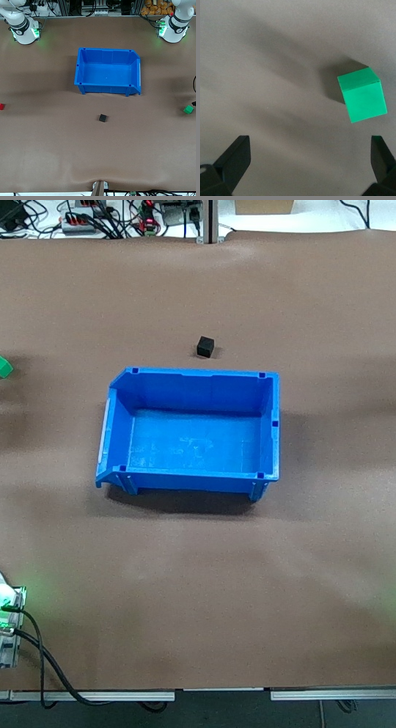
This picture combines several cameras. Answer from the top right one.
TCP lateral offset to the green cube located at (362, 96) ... Right 4 centimeters
